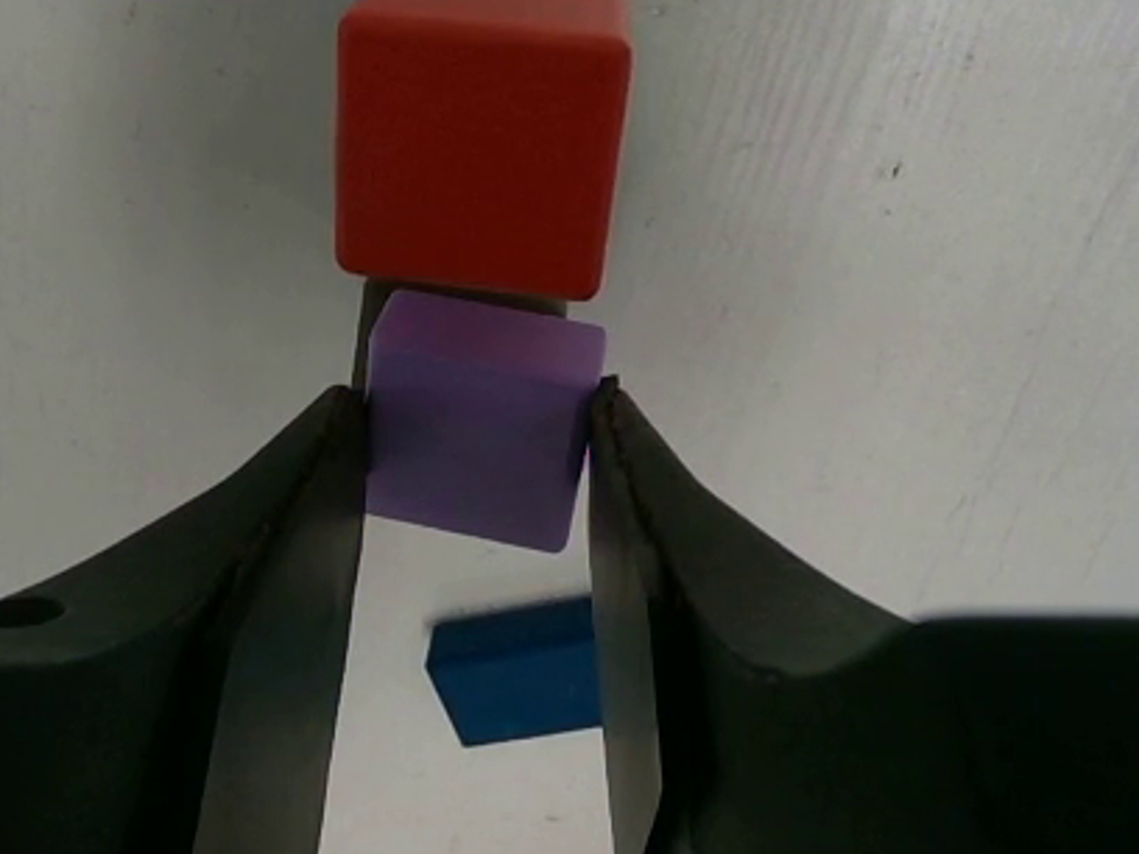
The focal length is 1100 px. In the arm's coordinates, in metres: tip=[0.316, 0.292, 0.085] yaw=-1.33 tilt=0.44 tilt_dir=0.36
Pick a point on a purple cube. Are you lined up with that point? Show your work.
Purple cube: at (478, 383)
Going straight down, the gripper lands at: (479, 409)
Offset right in the image ≈ 0.001 m
Offset up in the image ≈ 0.008 m
Image right, in the arm's axes = (cos(yaw), sin(yaw)) = (cos(-1.33), sin(-1.33)) = (0.238, -0.971)
Image up, in the arm's axes = (-sin(yaw), cos(yaw)) = (0.971, 0.238)
Move = offset right × image right + offset up × image up = 0.001 × (0.238, -0.971) + 0.008 × (0.971, 0.238) = (0.008, 0.001) m
New position = tip + move = (0.316, 0.292) + (0.008, 0.001) = (0.324, 0.293) m
Distance to move = √(0.008² + 0.001²) = 0.008 m
Lined up (within 0.02 m)? 0.008 < 0.02, so yes
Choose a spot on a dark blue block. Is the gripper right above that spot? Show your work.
Dark blue block: at (515, 673)
Going straight down, the gripper lands at: (479, 409)
Offset right in the image ≈ 0.001 m
Offset up in the image ≈ -0.112 m
Image right, in the arm's axes = (cos(yaw), sin(yaw)) = (cos(-1.33), sin(-1.33)) = (0.238, -0.971)
Image up, in the arm's axes = (-sin(yaw), cos(yaw)) = (0.971, 0.238)
Move = offset right × image right + offset up × image up = 0.001 × (0.238, -0.971) + (-0.112) × (0.971, 0.238) = (-0.109, -0.028) m
New position = tip + move = (0.316, 0.292) + (-0.109, -0.028) = (0.207, 0.264) m
Distance to move = √((-0.109)² + (-0.028)²) = 0.113 m
Lined up (within 0.02 m)? 0.113 ≥ 0.02, so no
